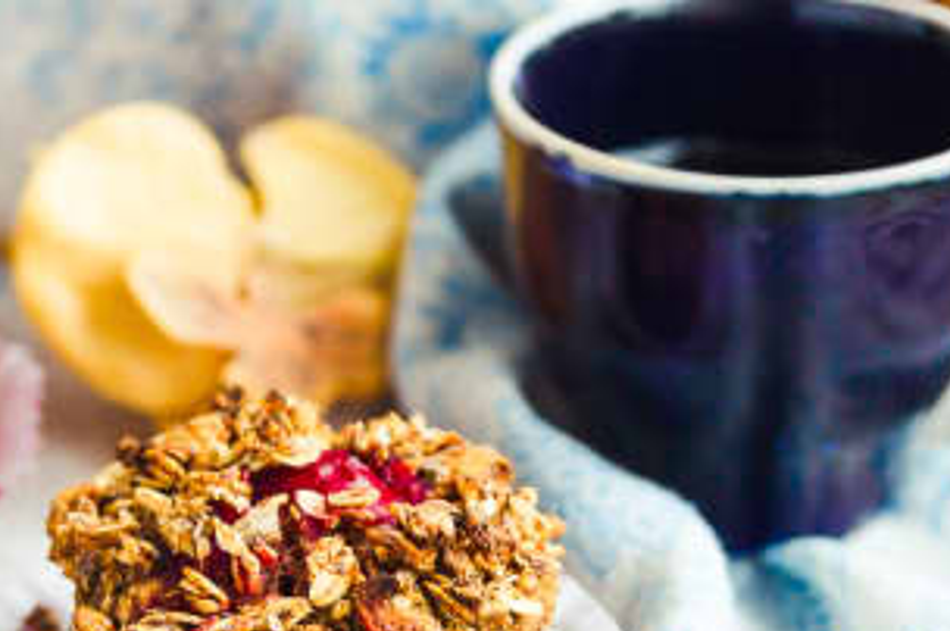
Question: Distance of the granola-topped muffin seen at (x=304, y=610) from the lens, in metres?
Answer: about 0.409 m

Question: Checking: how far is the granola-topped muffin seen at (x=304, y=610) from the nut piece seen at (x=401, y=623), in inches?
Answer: about 0.5 in

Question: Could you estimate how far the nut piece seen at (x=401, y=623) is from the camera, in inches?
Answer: about 16.1 in

